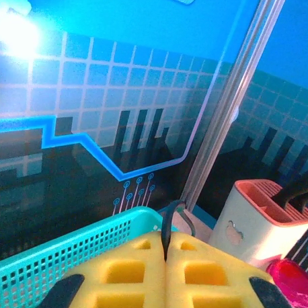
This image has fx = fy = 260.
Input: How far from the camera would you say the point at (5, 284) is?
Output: 36.7 centimeters.
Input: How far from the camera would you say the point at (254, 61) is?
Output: 58.5 centimeters.
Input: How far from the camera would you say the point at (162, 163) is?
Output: 61.3 centimeters.
